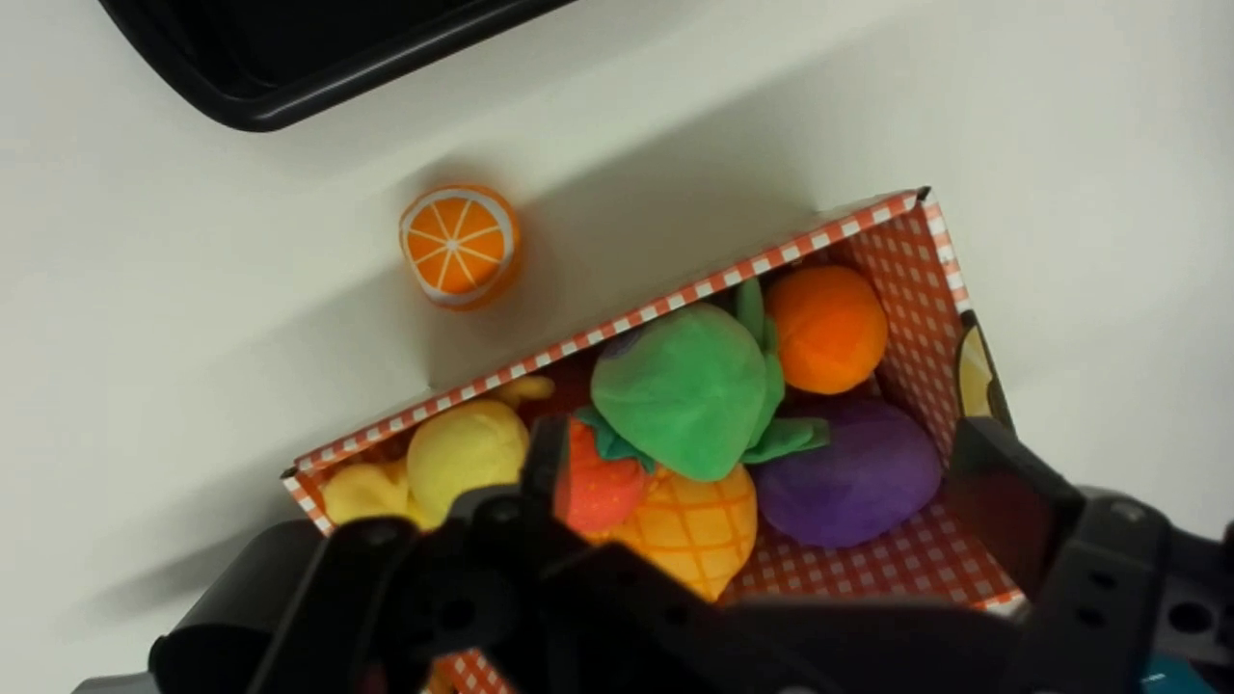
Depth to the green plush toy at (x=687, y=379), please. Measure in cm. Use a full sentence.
The green plush toy at (x=687, y=379) appears at a camera distance of 25cm.

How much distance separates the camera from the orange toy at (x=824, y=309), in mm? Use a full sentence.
Relative to the camera, the orange toy at (x=824, y=309) sits at a depth of 296mm.

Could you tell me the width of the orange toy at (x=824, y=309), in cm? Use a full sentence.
Side to side, the width of the orange toy at (x=824, y=309) is about 5cm.

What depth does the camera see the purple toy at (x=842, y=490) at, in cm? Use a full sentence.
From the viewpoint of this photo, the purple toy at (x=842, y=490) is 31cm away.

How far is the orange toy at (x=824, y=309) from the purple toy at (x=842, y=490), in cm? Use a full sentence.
The distance from the orange toy at (x=824, y=309) to the purple toy at (x=842, y=490) is 8cm.

